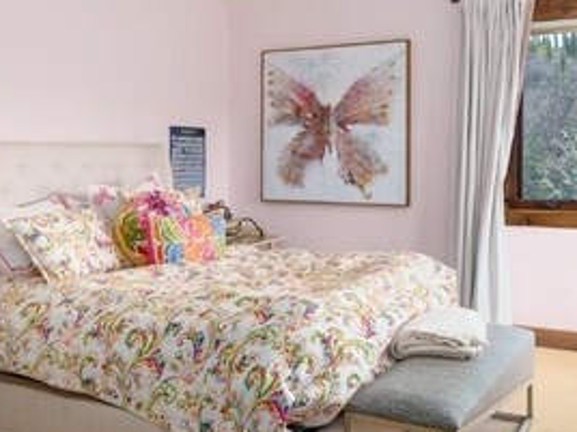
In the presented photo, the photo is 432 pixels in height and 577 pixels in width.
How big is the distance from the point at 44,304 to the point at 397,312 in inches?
53.0

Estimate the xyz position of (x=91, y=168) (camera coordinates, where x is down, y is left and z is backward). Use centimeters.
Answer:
(-28, 110, -397)

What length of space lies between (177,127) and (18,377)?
7.52ft

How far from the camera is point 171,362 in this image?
2.30m

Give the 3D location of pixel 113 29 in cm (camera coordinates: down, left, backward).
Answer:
(-116, 106, -418)

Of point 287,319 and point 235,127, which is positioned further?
point 235,127

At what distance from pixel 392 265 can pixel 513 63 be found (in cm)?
173

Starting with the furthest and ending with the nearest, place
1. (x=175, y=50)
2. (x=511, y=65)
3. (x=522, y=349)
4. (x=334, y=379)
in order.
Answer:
1. (x=175, y=50)
2. (x=511, y=65)
3. (x=522, y=349)
4. (x=334, y=379)

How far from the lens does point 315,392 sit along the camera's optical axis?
6.88 ft

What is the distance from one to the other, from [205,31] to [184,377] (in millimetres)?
3239

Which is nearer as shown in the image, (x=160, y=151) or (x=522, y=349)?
(x=522, y=349)

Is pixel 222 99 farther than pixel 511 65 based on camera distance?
Yes

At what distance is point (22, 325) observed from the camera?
273 centimetres

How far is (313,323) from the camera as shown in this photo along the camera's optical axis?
2205 mm

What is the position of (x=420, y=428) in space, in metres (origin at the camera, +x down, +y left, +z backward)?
(0.64, -0.41, -2.10)

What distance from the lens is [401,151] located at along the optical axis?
4.43 metres

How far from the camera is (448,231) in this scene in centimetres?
431

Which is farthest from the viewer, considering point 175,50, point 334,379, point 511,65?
point 175,50

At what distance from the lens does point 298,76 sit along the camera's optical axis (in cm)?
478

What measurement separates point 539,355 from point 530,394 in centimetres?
107

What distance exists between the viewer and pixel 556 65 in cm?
405

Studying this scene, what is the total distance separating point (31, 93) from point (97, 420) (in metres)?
2.00

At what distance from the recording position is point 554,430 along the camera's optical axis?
2.98 meters
